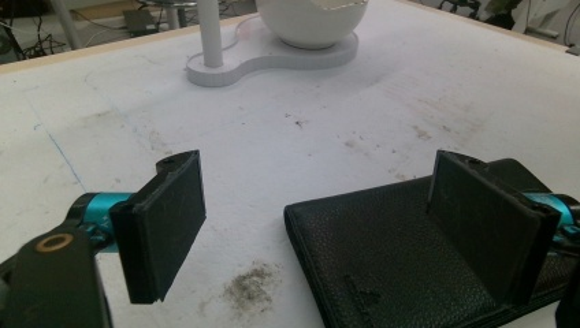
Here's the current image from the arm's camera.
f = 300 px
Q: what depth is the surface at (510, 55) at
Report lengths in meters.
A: approximately 0.456 meters
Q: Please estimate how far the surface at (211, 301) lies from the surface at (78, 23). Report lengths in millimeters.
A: approximately 2310 millimeters
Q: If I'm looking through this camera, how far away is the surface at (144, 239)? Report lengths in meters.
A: approximately 0.065 meters
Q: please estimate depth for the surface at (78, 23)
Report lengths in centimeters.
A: approximately 183.2 centimeters
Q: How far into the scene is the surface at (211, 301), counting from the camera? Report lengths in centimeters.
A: approximately 14.9 centimeters
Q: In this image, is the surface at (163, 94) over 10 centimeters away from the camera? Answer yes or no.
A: yes
